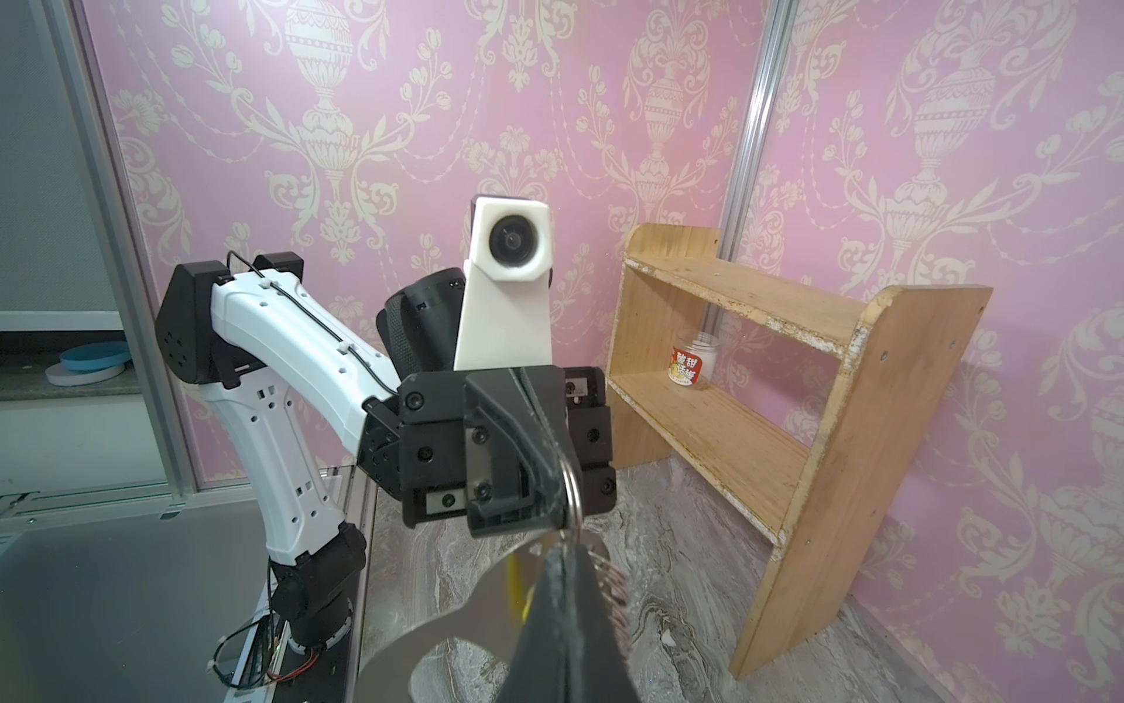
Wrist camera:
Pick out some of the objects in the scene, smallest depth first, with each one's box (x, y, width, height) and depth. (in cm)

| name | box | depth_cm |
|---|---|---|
| wooden shelf | [625, 252, 240, 107] | 42.3 |
| wooden shelf | [609, 371, 199, 173] | 54.6 |
| clear plastic jar | [668, 330, 50, 58] | 72.3 |

